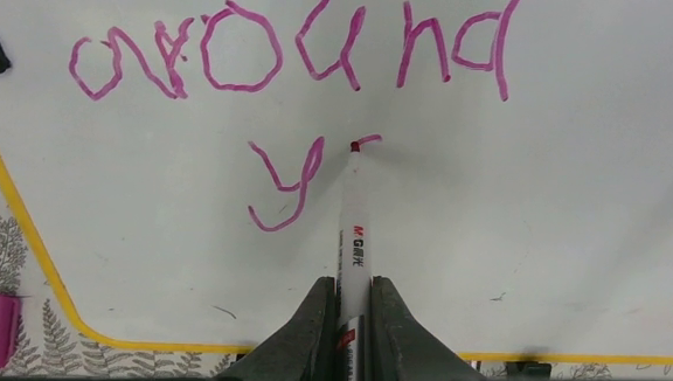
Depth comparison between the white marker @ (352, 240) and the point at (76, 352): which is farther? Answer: The point at (76, 352) sits farther back.
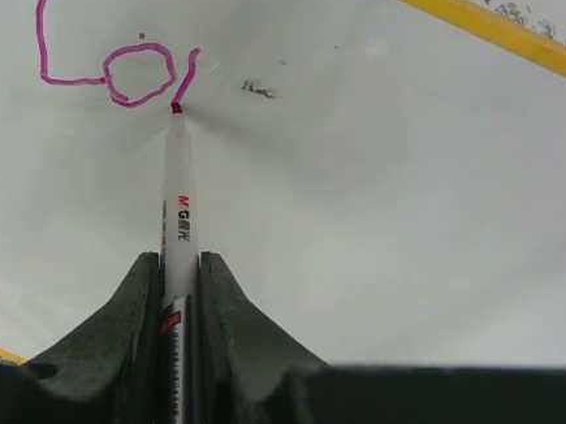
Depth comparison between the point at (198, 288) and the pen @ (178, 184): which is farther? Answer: The pen @ (178, 184) sits farther back.
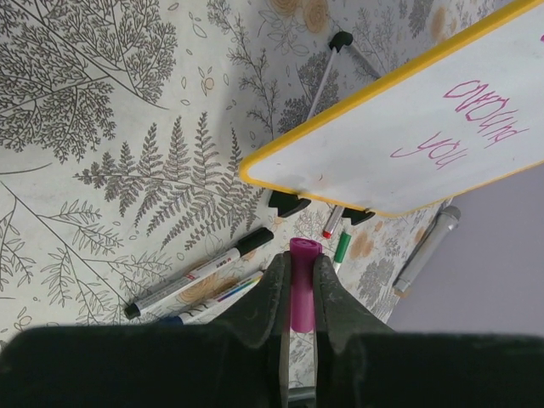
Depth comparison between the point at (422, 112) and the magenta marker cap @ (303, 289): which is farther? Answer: The point at (422, 112) sits farther back.
